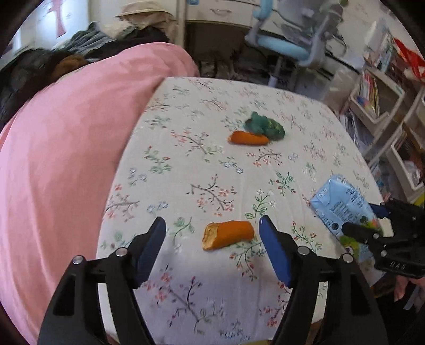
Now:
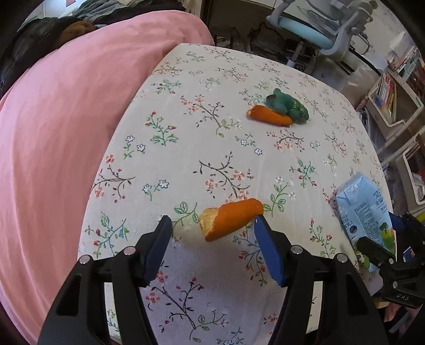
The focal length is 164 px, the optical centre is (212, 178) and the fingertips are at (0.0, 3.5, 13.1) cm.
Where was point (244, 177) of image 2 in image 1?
[228, 193]
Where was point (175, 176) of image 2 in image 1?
[172, 197]
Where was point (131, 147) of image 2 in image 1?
[134, 177]
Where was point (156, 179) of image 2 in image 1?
[157, 201]
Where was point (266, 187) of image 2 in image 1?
[248, 199]
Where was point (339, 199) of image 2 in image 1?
[313, 202]
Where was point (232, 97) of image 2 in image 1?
[215, 126]
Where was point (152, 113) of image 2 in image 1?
[149, 147]
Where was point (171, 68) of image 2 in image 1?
[161, 104]
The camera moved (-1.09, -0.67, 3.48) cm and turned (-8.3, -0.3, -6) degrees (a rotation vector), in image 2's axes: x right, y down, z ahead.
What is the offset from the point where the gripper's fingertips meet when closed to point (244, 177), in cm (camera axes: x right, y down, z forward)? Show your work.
In image 1: (228, 193)
Lens distortion: small
With the camera's turn undone = (228, 193) rotated by (8.3, 0.3, 6) degrees = (228, 171)
Shift in x = 228 - 244 = -16 px
Pixels from centre = 228 - 212 = 16 px
Depth = (focal length * move right - pixels from centre * move ahead) / shift = (164 * (-1.09) - 16 * 3.48) / (-16) = (-178.76 - 55.68) / (-16) = -234.44 / (-16) = 14.7 cm
Right of the camera = (x - centre x) * depth / focal length = (244 - 212) * 14.7 / 164 = 2.9 cm
Down from the camera = (y - centre y) * depth / focal length = (177 - 178) * 14.7 / 164 = -0.1 cm
From the fingertips = (right, down, depth) - fingertips = (2.9, -0.1, 14.7) - (0.0, 3.5, 13.1) = (2.9, -3.6, 1.6) cm
Between the fingers? no
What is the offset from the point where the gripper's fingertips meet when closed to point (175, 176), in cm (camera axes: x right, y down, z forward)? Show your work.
In image 1: (172, 197)
Lens distortion: small
With the camera's turn undone = (172, 197) rotated by (8.3, 0.3, 6) degrees = (173, 169)
Shift in y = 169 - 176 = -7 px, too small to triangulate
Depth by eye ~ 14.2 cm
Right of the camera = (x - centre x) * depth / focal length = (175 - 212) * 14.2 / 164 = -3.2 cm
Down from the camera = (y - centre y) * depth / focal length = (176 - 178) * 14.2 / 164 = -0.2 cm
From the fingertips = (right, down, depth) - fingertips = (-3.2, -0.2, 14.2) - (0.0, 3.5, 13.1) = (-3.2, -3.7, 1.1) cm
Between the fingers? no
